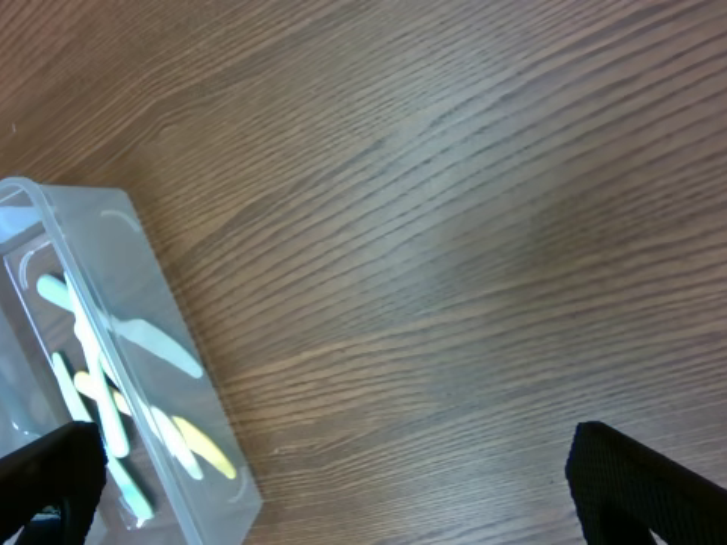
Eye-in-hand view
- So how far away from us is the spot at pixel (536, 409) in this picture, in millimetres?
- 341 millimetres or so.
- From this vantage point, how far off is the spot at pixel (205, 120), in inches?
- 14.1 inches or so.
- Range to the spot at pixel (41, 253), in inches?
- It's roughly 16.4 inches from the lens.
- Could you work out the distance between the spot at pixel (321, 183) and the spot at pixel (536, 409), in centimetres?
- Approximately 21.4 centimetres.
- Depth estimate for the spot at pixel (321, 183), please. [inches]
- I'd estimate 13.6 inches.
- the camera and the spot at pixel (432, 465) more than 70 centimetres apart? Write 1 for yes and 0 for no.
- 0
